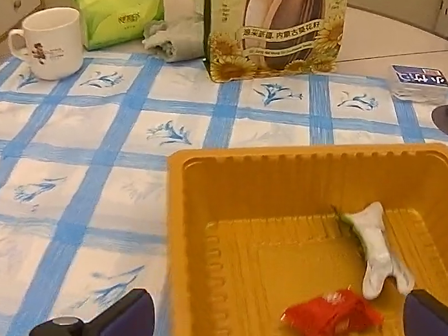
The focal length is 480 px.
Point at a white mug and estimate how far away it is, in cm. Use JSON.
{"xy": [53, 44], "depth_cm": 58.0}
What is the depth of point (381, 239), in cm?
41.8
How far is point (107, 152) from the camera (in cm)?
51.0
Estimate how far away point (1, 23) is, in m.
1.15
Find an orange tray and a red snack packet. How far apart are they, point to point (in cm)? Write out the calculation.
Orange tray: at (257, 235), depth ≈ 44.0 cm
Red snack packet: at (336, 314), depth ≈ 35.2 cm
Offset across the image ≈ 8.1 cm
Depth offset = 44.0 − 35.2 = 8.8 cm
Straight-line distance = √(offset across the image² + depth offset²) = √(8.1² + 8.8²) = 12.0 cm
